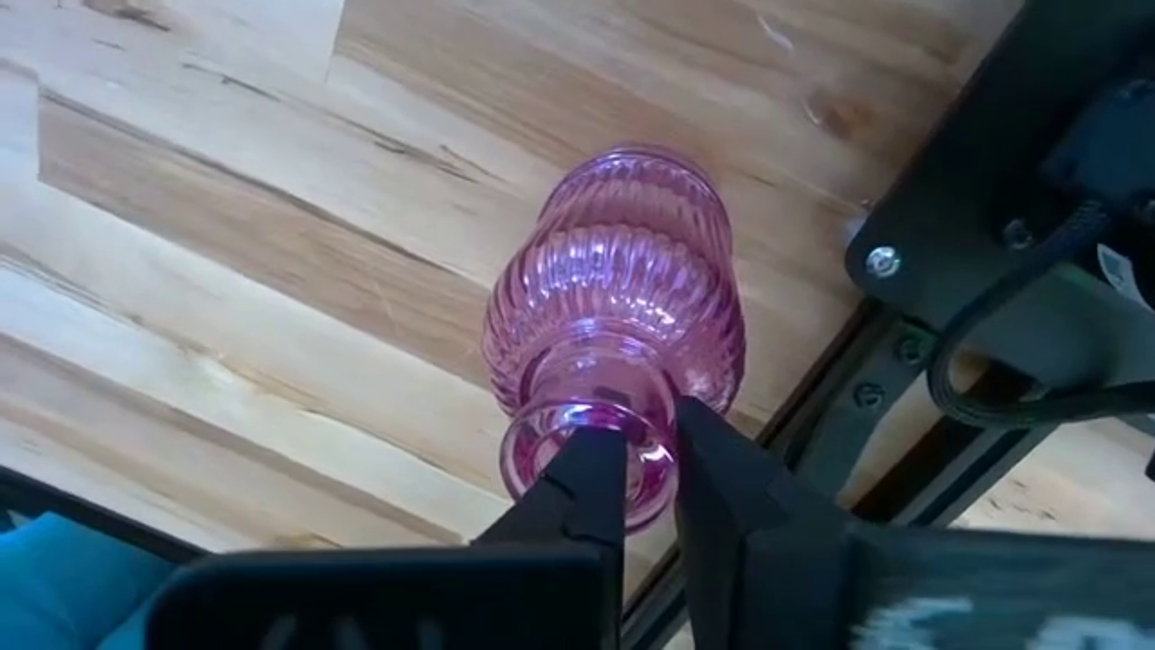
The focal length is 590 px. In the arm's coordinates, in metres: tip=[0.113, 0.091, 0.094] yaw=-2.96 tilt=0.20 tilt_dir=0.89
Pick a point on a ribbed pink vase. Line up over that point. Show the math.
Ribbed pink vase: pixel (616, 334)
Going straight down, the gripper lands at: (646, 424)
Gap right in the picture ≈ -0.007 m
Gap up in the picture ≈ 0.013 m
Picture right, in the arm's axes = (cos(yaw), sin(yaw)) = (cos(-2.96), sin(-2.96)) = (-0.984, -0.181)
Picture up, in the arm's axes = (-sin(yaw), cos(yaw)) = (0.181, -0.984)
Move = gap right × picture right + gap up × picture up = -0.007 × (-0.984, -0.181) + 0.013 × (0.181, -0.984) = (0.009, -0.012) m
Goal = tip + move = (0.113, 0.091) + (0.009, -0.012) = (0.122, 0.079) m
Length of the move = √(0.009² + (-0.012)²) = 0.015 m
Lined up to begin with (within 0.02 m)? 0.015 < 0.02, so yes
